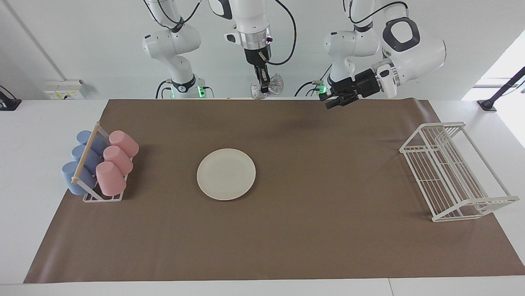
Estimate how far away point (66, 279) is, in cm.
77.5
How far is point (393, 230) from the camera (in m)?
0.879
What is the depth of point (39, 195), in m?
0.926
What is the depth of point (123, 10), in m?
1.484
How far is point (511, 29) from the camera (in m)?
1.681
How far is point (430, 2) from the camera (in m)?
1.519
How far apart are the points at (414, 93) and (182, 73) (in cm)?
189.8
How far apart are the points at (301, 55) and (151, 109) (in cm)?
109.7
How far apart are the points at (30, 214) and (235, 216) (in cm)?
72.0
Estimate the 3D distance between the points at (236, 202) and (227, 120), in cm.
41.1
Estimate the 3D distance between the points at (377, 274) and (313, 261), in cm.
19.9
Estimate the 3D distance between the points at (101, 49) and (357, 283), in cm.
194.7
